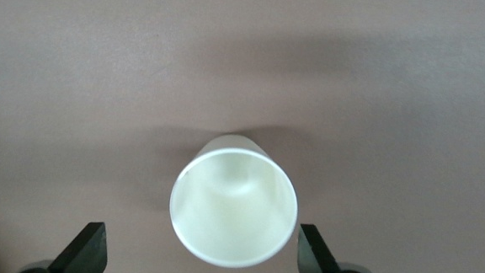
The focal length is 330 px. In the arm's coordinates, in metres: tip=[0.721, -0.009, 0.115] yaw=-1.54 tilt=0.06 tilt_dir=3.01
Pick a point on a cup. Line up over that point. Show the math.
Cup: at (218, 194)
Spot straight below the gripper: (211, 173)
Error right in the picture ≈ 0.005 m
Error up in the picture ≈ -0.017 m
Picture right, in the arm's axes = (cos(yaw), sin(yaw)) = (cos(-1.54), sin(-1.54)) = (0.031, -1.000)
Picture up, in the arm's axes = (-sin(yaw), cos(yaw)) = (1.000, 0.031)
Move = error right × picture right + error up × picture up = 0.005 × (0.031, -1.000) + (-0.017) × (1.000, 0.031) = (-0.017, -0.006) m
New position = tip + move = (0.721, -0.009) + (-0.017, -0.006) = (0.704, -0.015) m
Length of the move = √((-0.017)² + (-0.006)²) = 0.018 m
Lined up already (within 0.02 m)? 0.018 < 0.02, so yes
